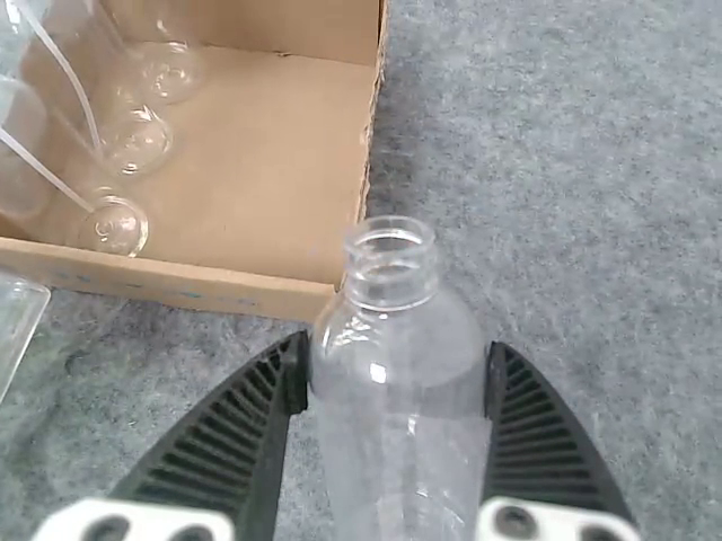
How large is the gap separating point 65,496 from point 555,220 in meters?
0.27

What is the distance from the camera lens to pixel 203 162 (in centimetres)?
28.4

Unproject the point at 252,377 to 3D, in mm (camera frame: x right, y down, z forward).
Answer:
(-27, 24, 116)

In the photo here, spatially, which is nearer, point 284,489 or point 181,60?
point 284,489

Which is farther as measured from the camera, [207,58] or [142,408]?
[207,58]

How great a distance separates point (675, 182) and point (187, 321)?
0.914 ft

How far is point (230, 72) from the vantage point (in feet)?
1.04

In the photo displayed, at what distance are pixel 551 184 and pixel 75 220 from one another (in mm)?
260

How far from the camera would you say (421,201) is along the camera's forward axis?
28.3 cm

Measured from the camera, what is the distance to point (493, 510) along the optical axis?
7.6 centimetres

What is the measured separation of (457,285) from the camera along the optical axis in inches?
10.36

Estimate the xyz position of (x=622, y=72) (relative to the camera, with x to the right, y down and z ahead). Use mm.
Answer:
(161, -128, 328)

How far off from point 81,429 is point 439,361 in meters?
0.18

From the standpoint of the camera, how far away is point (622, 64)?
1.087 ft

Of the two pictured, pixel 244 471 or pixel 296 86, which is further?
pixel 296 86

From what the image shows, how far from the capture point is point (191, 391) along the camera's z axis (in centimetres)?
23.5

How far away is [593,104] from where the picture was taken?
31.7 centimetres

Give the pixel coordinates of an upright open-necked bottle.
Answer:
(389,271)
